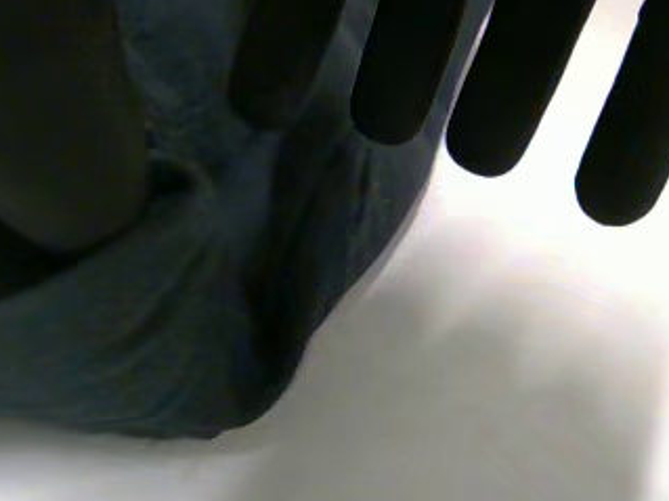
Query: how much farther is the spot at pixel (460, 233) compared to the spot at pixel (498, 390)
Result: 6 centimetres
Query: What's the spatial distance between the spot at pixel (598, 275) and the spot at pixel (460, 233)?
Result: 6 centimetres
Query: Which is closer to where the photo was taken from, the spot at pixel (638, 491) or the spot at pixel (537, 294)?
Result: The spot at pixel (638, 491)
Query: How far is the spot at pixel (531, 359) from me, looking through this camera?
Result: 31 centimetres
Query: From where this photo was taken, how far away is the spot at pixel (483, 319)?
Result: 32 centimetres
